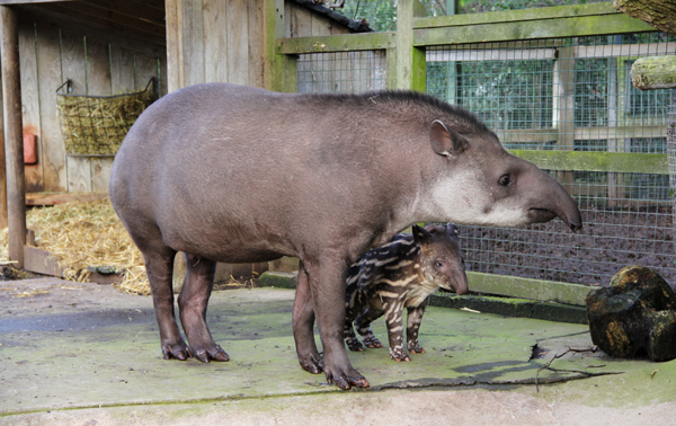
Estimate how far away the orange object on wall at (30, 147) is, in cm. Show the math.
Edge pixels: (29, 133), (30, 164)
Actual size ≈ 39.2 cm
Apparent size = √((30 - 29)² + (164 - 133)²) = 31 px
Focal length ≈ 720 px
Depth = focal length × actual size / apparent size = 720 × 39.2 / 31 = 910.5 cm
